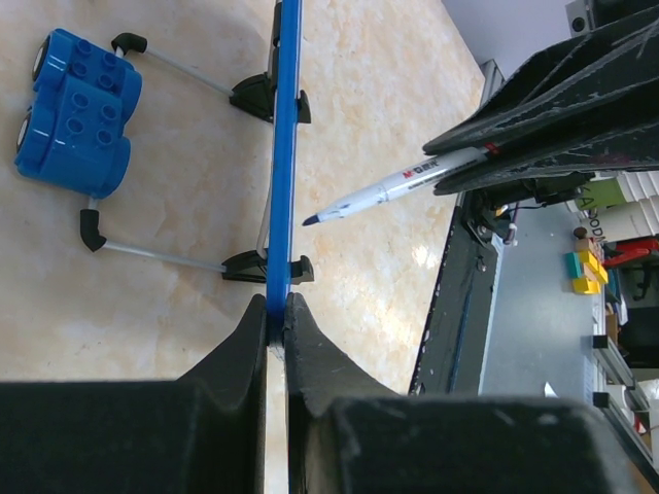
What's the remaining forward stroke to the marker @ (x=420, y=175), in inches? 2.2 in
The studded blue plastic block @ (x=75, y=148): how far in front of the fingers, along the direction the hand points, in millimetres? 110 mm
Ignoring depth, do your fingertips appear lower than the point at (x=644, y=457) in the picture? no
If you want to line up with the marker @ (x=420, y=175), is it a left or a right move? right
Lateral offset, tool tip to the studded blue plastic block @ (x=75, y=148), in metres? left 0.108 m
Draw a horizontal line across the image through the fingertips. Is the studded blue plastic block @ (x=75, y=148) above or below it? above
